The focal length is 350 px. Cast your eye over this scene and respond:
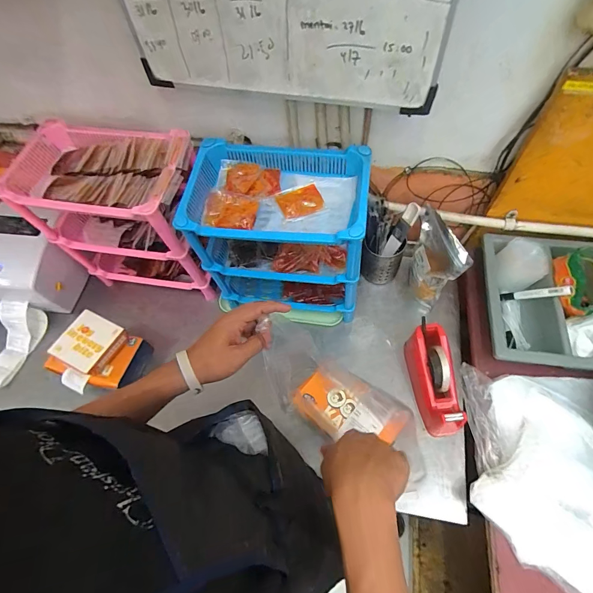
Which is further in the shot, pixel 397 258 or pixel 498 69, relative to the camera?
pixel 397 258

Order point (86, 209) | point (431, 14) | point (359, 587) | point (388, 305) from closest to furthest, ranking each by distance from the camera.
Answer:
point (359, 587), point (431, 14), point (86, 209), point (388, 305)

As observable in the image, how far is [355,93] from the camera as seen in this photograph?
0.540 meters

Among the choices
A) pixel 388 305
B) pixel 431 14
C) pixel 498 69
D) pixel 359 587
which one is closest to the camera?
pixel 359 587

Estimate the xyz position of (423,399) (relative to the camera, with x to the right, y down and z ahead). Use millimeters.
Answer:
(251, 202, 677)

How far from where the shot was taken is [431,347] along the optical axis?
0.680 metres

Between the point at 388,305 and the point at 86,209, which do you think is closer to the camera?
the point at 86,209

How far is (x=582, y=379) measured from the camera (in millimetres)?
665

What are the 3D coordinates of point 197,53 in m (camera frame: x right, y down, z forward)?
(-0.158, -0.395, 0.565)

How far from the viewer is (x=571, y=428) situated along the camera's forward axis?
2.008 ft

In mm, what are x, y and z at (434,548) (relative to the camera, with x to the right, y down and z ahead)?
(418, 756, 1042)

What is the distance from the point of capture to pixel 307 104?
59.4 cm

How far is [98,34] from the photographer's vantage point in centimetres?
58.8

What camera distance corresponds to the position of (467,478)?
2.012ft

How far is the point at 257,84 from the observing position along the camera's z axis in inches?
22.49

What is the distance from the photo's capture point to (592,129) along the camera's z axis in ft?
1.735

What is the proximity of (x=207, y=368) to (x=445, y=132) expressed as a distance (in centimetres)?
57.9

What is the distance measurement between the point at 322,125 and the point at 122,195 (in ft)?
1.251

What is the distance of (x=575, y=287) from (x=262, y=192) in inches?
24.44

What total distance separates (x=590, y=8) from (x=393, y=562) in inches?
25.62

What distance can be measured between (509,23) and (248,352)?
585 mm

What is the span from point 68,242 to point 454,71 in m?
0.795

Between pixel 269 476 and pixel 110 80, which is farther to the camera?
pixel 110 80
